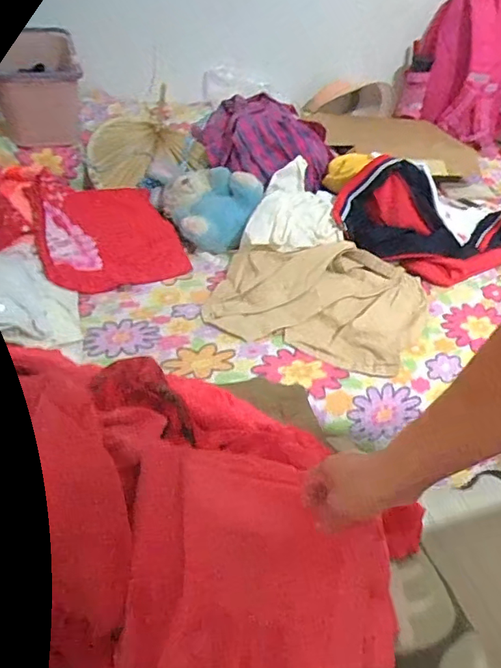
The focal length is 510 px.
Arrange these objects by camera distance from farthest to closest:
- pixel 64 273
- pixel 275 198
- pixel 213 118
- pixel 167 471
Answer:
pixel 213 118 > pixel 275 198 > pixel 64 273 > pixel 167 471

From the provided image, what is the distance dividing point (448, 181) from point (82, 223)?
37.82 inches

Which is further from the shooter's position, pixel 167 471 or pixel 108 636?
pixel 167 471

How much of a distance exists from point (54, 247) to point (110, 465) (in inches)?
23.64

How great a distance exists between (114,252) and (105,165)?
10.95 inches

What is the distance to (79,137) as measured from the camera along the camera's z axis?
1285 mm

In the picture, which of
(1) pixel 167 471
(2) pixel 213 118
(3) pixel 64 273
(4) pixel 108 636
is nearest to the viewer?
(4) pixel 108 636

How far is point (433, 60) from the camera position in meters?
1.496

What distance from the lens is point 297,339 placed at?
872mm

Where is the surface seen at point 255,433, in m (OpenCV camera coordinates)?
(0.006, 0.126, 0.647)

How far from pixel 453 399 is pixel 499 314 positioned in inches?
27.39

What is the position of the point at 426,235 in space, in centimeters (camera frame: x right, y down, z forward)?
(37.3, -20.9, 107.7)

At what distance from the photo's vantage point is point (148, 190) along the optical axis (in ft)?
3.878

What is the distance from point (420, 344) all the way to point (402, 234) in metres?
0.303

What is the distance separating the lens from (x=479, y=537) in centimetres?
146.1

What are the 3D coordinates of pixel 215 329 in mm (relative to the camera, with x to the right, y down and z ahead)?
(-60, -7, 878)

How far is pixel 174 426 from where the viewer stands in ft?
1.897

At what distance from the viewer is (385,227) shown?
106.7 cm

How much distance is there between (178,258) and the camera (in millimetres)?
1036

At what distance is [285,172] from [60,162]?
53.0 cm

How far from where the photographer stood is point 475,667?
51.9cm

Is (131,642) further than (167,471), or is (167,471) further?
(167,471)

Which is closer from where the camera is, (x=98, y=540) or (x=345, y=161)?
(x=98, y=540)
